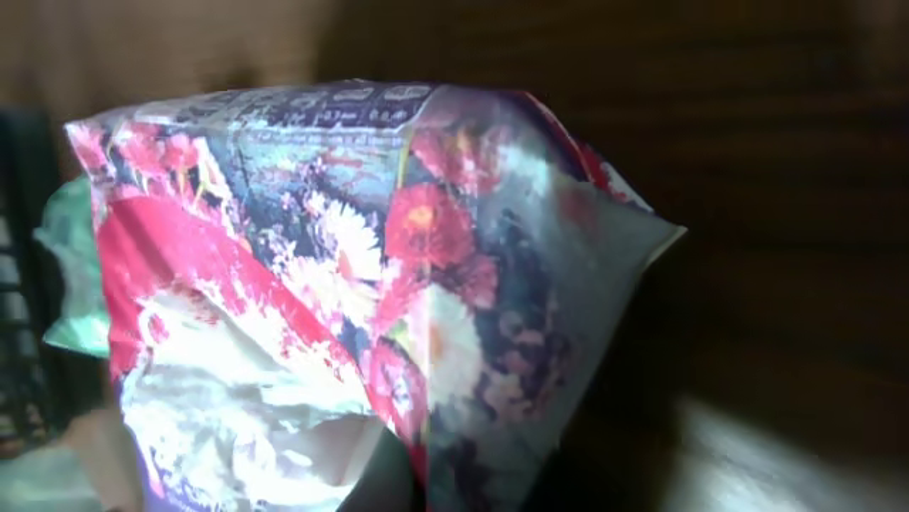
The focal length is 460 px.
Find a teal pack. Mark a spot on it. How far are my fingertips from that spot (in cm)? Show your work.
Where the fingertips would meet: at (449, 423), depth ~ 9.5 cm
Teal pack: at (77, 333), depth ~ 26.6 cm
Ahead = object depth - fingertip depth = 26.6 - 9.5 = 17.1 cm
Right of the fingertips ~ -21.7 cm
Down from the fingertips ~ 1.1 cm
Distance = sqrt(ahead**2 + right**2 + down**2) = sqrt(17.1**2 + (-21.7)**2 + 1.1**2) = 27.6 cm
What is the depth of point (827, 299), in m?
0.07
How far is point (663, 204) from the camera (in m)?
0.09
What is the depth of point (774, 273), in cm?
7.5
